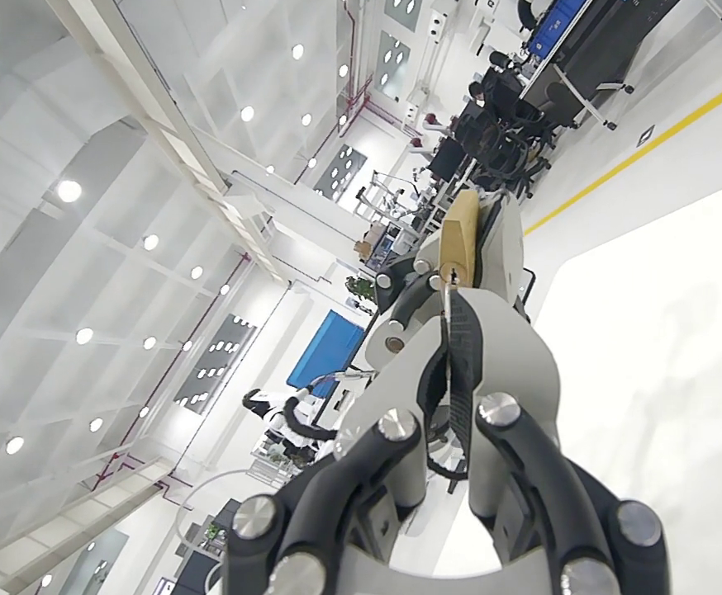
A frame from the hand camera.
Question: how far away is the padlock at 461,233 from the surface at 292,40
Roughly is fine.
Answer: Just about 24 feet.

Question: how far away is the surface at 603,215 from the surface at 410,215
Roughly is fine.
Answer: Just about 15 feet.

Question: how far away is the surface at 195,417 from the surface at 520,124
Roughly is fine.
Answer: Just about 23 feet.

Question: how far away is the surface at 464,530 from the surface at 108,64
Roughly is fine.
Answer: Just about 16 feet.

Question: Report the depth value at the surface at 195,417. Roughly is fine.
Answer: It's 25 feet away.

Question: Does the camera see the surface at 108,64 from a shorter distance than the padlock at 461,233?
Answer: No

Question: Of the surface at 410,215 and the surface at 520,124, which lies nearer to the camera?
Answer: I'd say the surface at 520,124.

